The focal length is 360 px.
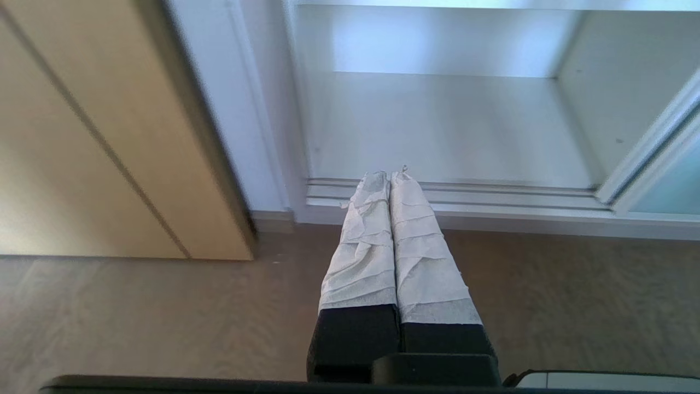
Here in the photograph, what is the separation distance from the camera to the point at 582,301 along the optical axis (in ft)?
2.67

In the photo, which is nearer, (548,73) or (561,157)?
(561,157)

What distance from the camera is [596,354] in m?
0.74

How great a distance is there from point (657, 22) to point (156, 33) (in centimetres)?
96.3

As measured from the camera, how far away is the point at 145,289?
0.85 m

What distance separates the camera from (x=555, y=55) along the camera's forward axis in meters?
1.16

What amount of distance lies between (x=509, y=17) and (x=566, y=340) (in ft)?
2.98

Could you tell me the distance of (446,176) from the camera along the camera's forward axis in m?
0.96

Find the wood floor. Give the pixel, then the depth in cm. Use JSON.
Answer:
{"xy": [137, 317], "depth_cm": 80.8}

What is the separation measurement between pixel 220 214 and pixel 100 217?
10.47 inches

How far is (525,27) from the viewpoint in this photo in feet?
3.59

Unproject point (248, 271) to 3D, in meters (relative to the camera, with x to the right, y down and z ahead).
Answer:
(-0.249, 0.168, 0.873)

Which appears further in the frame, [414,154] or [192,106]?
[414,154]

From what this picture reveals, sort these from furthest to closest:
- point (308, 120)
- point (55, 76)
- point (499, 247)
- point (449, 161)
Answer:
point (449, 161) > point (499, 247) > point (308, 120) > point (55, 76)

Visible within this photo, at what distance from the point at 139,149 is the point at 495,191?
80.2 cm

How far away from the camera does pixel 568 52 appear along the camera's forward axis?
3.745ft

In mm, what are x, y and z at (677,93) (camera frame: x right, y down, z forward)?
(625, -210, 672)

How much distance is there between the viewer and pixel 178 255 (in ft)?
2.84
